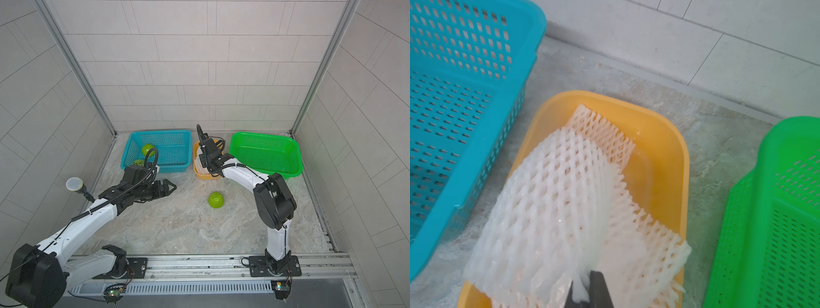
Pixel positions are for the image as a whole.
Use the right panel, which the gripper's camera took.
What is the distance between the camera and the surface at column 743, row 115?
36.3 centimeters

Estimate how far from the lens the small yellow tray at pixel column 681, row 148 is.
22.9 centimeters

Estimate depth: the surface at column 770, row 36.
30.9 centimeters

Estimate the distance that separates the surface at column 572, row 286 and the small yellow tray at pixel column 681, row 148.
18.1 centimeters

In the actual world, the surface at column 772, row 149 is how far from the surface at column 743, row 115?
17.5 centimeters

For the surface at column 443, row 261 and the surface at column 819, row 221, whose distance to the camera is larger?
the surface at column 819, row 221

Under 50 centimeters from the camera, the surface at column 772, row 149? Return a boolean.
true

